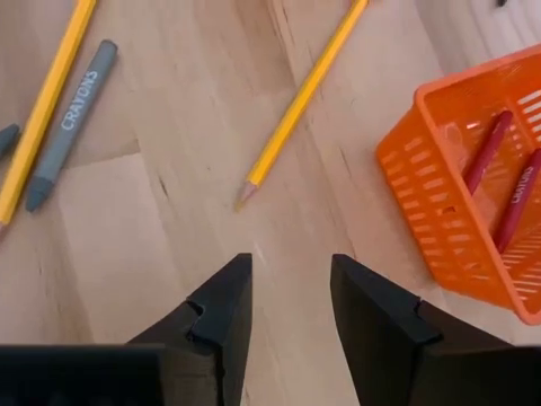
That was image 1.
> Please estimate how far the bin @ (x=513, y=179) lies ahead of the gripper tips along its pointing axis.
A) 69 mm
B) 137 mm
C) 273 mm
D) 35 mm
B
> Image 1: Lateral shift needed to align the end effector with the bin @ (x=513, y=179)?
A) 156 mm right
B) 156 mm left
A
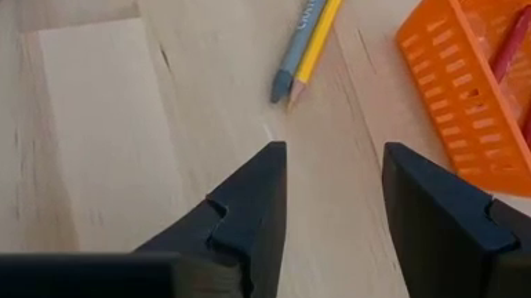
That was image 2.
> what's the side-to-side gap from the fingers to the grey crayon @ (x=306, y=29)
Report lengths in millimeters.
7 mm left.
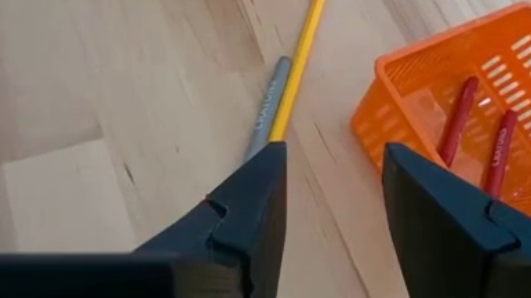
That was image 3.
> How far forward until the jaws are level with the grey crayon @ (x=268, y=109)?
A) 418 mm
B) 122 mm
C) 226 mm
B
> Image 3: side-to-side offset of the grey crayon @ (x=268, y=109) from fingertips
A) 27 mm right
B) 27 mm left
B
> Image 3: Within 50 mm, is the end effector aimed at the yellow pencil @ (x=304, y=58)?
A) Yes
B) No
A
